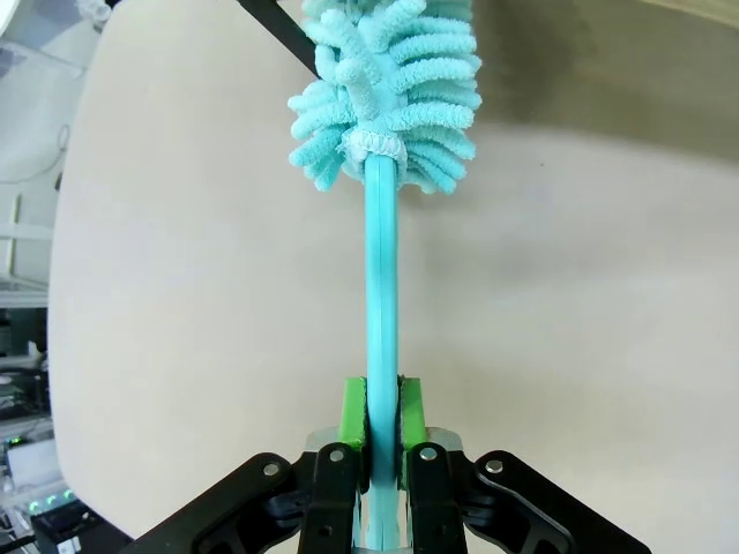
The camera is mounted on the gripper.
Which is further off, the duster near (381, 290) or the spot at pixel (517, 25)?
spot at pixel (517, 25)

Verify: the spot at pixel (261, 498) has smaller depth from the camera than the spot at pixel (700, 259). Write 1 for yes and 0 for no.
1

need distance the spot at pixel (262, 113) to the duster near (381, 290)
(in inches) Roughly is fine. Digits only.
9

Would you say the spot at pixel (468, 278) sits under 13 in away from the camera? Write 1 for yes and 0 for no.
1

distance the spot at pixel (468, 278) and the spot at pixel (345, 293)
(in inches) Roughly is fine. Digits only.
3

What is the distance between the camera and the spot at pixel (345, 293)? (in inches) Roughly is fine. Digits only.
10

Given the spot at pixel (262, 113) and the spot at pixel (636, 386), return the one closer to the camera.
spot at pixel (636, 386)

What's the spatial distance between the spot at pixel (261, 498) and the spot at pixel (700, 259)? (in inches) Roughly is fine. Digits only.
10

